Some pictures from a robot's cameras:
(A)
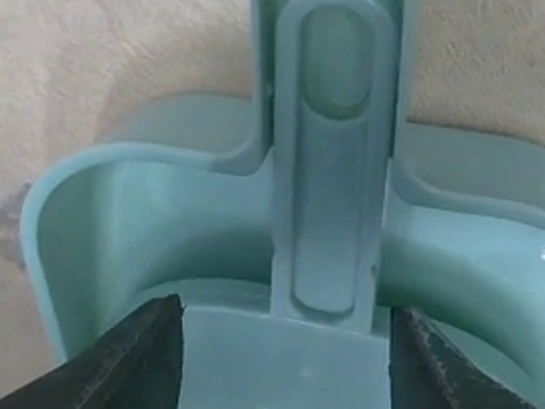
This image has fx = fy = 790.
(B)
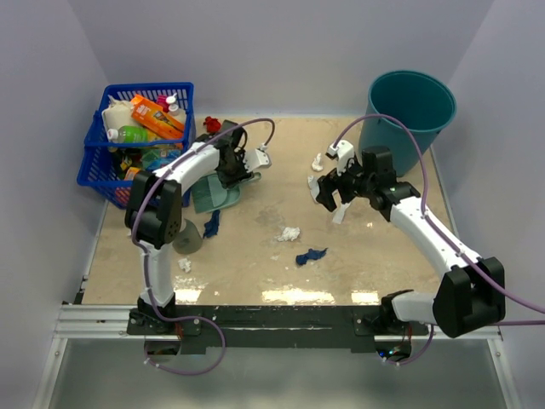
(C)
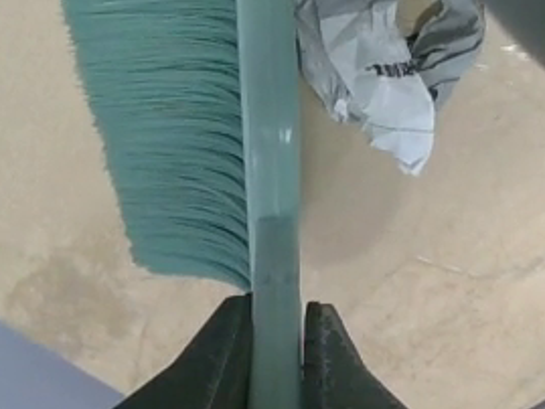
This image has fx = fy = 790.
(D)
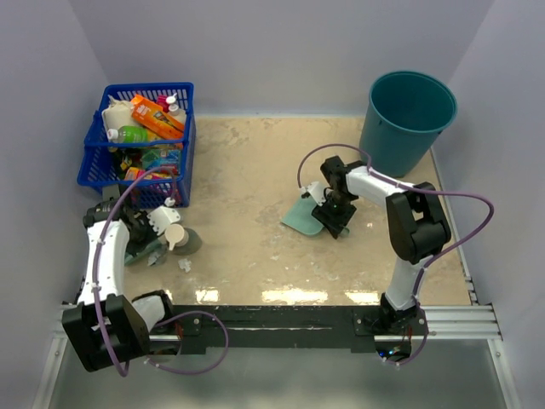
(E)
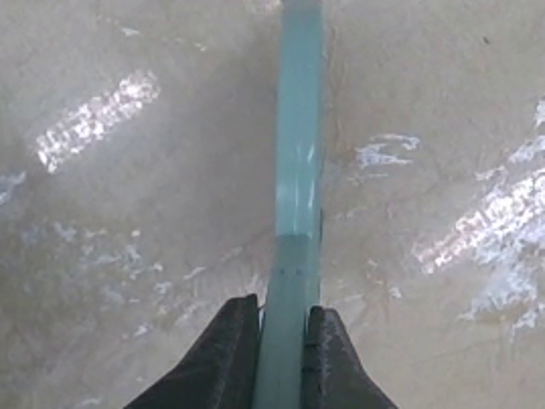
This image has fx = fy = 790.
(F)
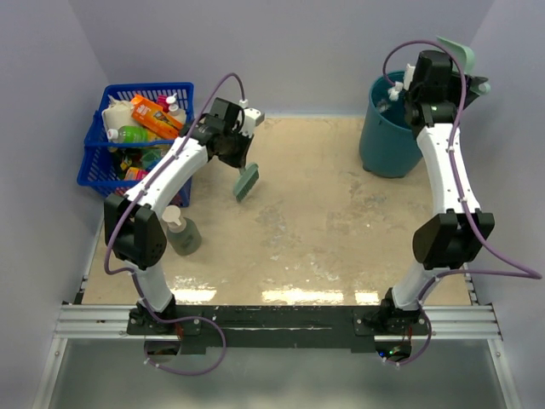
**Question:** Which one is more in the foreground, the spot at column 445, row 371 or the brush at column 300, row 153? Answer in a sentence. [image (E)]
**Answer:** The brush at column 300, row 153 is in front.

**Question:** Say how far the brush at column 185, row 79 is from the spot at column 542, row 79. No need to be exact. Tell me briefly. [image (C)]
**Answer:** 95 mm

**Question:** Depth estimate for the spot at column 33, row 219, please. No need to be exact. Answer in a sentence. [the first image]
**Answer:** The camera is 172 mm from the spot at column 33, row 219.

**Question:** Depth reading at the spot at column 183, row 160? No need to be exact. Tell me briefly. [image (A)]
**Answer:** Around 151 mm.

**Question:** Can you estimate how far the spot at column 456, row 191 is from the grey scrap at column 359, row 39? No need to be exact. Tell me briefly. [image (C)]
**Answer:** roughly 63 mm

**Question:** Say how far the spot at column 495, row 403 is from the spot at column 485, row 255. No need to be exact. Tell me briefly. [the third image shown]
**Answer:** Best guess: 72 mm.

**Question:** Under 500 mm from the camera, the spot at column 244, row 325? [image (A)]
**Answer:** yes

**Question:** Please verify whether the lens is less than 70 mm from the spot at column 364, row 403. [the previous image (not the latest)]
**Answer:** no

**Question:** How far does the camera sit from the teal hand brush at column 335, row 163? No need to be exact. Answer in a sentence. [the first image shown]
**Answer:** That's 146 mm.

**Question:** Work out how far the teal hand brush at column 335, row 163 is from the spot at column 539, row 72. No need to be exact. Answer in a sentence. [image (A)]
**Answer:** I'd say 47 mm.

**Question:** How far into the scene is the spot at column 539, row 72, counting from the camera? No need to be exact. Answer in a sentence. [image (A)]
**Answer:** The depth is 155 mm.

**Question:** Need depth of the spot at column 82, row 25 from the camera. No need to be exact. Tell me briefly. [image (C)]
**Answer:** 219 mm, roughly.

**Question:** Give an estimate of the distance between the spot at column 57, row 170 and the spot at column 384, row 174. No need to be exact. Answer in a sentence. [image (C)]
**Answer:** The distance is about 104 mm.

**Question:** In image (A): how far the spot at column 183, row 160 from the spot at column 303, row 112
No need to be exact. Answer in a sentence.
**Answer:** That's roughly 26 mm.

